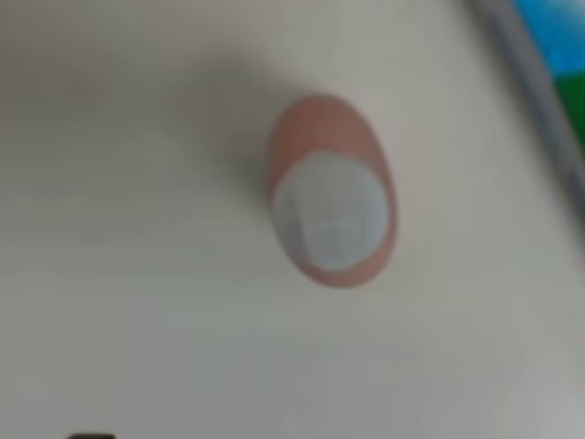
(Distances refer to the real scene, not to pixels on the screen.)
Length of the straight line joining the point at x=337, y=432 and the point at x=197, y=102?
Around 0.125 metres.
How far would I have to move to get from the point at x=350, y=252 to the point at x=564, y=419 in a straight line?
Around 0.153 metres.
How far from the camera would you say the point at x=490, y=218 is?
Around 0.323 metres.
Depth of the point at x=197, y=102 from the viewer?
Around 0.328 metres.
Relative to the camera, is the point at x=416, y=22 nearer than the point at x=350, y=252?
No.
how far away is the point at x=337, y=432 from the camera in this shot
Around 0.329 metres.
